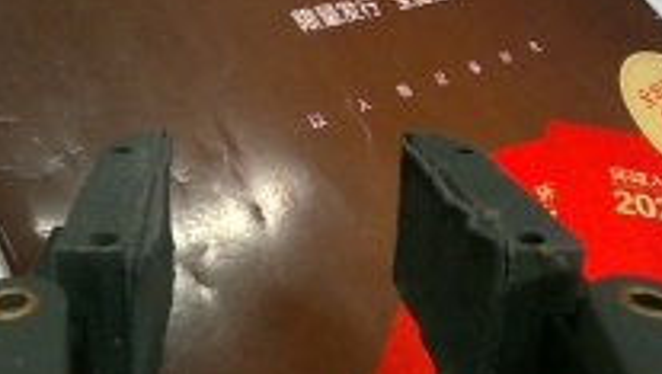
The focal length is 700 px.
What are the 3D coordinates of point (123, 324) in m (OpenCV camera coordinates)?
(-0.021, 0.014, 0.070)

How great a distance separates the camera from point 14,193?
104 millimetres

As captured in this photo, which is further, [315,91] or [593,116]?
[593,116]

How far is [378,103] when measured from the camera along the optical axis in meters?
0.151

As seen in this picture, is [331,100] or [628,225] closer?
[331,100]

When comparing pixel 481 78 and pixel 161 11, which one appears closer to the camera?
pixel 161 11

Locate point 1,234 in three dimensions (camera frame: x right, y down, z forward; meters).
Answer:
(-0.050, 0.008, 0.101)

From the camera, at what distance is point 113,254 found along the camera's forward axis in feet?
0.222

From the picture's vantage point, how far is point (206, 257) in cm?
11.5

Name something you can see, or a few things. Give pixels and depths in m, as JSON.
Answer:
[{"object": "glossy cover", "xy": [289, 75], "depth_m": 0.143}]

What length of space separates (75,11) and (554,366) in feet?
0.334

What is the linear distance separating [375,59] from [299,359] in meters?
0.073

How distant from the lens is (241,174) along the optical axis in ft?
0.414

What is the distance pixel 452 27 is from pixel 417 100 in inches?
1.18

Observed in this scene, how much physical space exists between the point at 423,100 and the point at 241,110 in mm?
45

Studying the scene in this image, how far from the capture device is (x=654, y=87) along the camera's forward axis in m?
0.200

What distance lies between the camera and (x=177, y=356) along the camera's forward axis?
0.105 meters

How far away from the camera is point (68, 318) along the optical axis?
0.209ft
